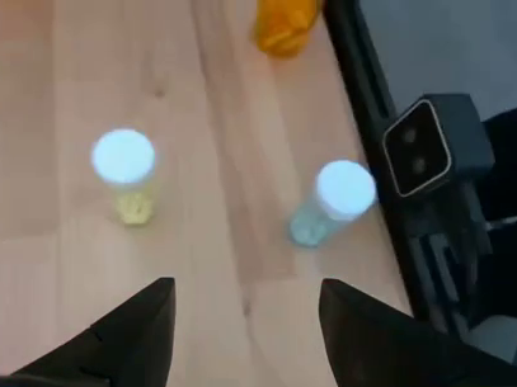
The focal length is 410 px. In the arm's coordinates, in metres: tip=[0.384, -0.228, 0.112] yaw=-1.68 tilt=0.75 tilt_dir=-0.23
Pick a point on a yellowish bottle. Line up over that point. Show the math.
Yellowish bottle: at (126, 171)
Going straight down, the gripper lands at: (205, 353)
Error right in the picture ≈ -0.041 m
Error up in the picture ≈ 0.067 m
Picture right, in the arm's axes = (cos(yaw), sin(yaw)) = (cos(-1.68), sin(-1.68)) = (-0.109, -0.994)
Picture up, in the arm's axes = (-sin(yaw), cos(yaw)) = (0.994, -0.109)
Move = error right × picture right + error up × picture up = -0.041 × (-0.109, -0.994) + 0.067 × (0.994, -0.109) = (0.071, 0.033) m
New position = tip + move = (0.384, -0.228) + (0.071, 0.033) = (0.455, -0.195) m
Distance to move = √(0.071² + 0.033²) = 0.078 m
Lined up to begin with (within 0.02 m)? 0.078 ≥ 0.02, so no
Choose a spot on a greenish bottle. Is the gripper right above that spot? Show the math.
Greenish bottle: at (339, 199)
Going straight down, the gripper lands at: (205, 353)
Error right in the picture ≈ 0.053 m
Error up in the picture ≈ 0.058 m
Picture right, in the arm's axes = (cos(yaw), sin(yaw)) = (cos(-1.68), sin(-1.68)) = (-0.109, -0.994)
Picture up, in the arm's axes = (-sin(yaw), cos(yaw)) = (0.994, -0.109)
Move = error right × picture right + error up × picture up = 0.053 × (-0.109, -0.994) + 0.058 × (0.994, -0.109) = (0.052, -0.059) m
New position = tip + move = (0.384, -0.228) + (0.052, -0.059) = (0.436, -0.287) m
Distance to move = √(0.052² + (-0.059)²) = 0.079 m
Lined up (within 0.02 m)? 0.079 ≥ 0.02, so no
